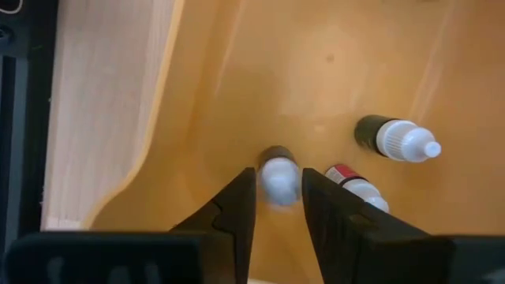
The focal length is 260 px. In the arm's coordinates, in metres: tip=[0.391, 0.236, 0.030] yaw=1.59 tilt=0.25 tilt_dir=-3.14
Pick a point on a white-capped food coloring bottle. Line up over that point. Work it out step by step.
White-capped food coloring bottle: at (276, 175)
Where the gripper would land: (278, 185)
Gap right in the image ~ -0.001 m
Gap up in the image ~ 0.006 m
Image right, in the arm's axes = (cos(yaw), sin(yaw)) = (cos(1.59), sin(1.59)) = (-0.019, 1.000)
Image up, in the arm's axes = (-sin(yaw), cos(yaw)) = (-1.000, -0.019)
Move = gap right * image right + gap up * image up = -0.001 * (-0.019, 1.000) + 0.006 * (-1.000, -0.019) = (-0.006, -0.001) m
Goal = tip + move = (0.391, 0.236) + (-0.006, -0.001) = (0.385, 0.235) m
Length of the move = sqrt((-0.006)**2 + (-0.001)**2) = 0.006 m
Lined up before moving (within 0.02 m)? 0.006 < 0.02, so yes
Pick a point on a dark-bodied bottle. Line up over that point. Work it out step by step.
Dark-bodied bottle: at (394, 140)
Where the gripper would land: (278, 185)
Gap right in the image ~ 0.048 m
Gap up in the image ~ 0.020 m
Image right, in the arm's axes = (cos(yaw), sin(yaw)) = (cos(1.59), sin(1.59)) = (-0.019, 1.000)
Image up, in the arm's axes = (-sin(yaw), cos(yaw)) = (-1.000, -0.019)
Move = gap right * image right + gap up * image up = 0.048 * (-0.019, 1.000) + 0.020 * (-1.000, -0.019) = (-0.021, 0.048) m
Goal = tip + move = (0.391, 0.236) + (-0.021, 0.048) = (0.370, 0.284) m
Length of the move = sqrt((-0.021)**2 + 0.048**2) = 0.052 m
Lined up before moving (within 0.02 m)? 0.052 >= 0.02, so no
